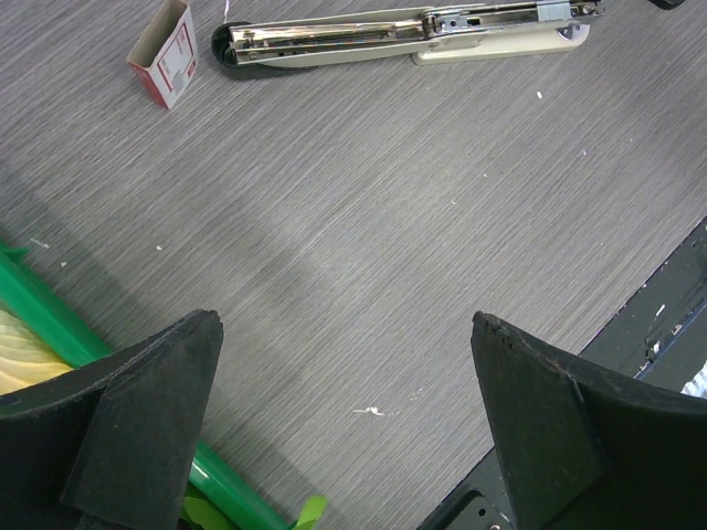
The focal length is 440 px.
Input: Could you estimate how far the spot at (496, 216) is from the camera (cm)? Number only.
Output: 33.9
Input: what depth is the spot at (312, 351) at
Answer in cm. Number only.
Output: 30.8
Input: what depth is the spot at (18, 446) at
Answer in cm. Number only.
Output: 5.8
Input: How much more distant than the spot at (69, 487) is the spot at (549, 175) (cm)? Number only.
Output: 28.0
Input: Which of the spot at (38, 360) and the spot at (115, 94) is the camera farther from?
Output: spot at (115, 94)
